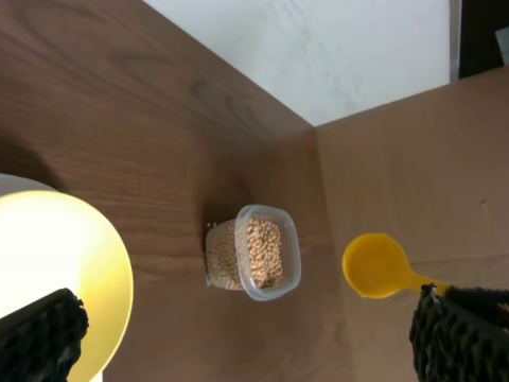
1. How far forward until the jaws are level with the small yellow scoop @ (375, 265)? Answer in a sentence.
The axial distance from the jaws to the small yellow scoop @ (375, 265) is 21.5 cm.
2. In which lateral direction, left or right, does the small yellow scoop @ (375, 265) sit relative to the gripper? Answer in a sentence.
Horizontally, the small yellow scoop @ (375, 265) is offset from the gripper to the right.
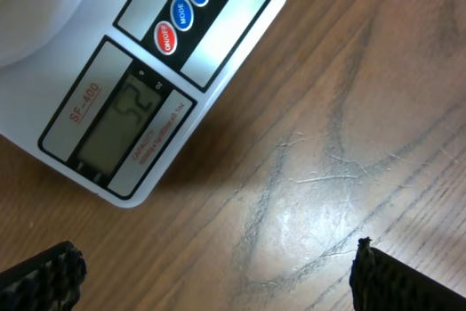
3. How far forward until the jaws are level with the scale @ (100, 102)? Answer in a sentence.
The axial distance from the jaws to the scale @ (100, 102) is 7.5 cm.
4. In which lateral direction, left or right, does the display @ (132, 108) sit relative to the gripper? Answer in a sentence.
Horizontally, the display @ (132, 108) is offset from the gripper to the left.
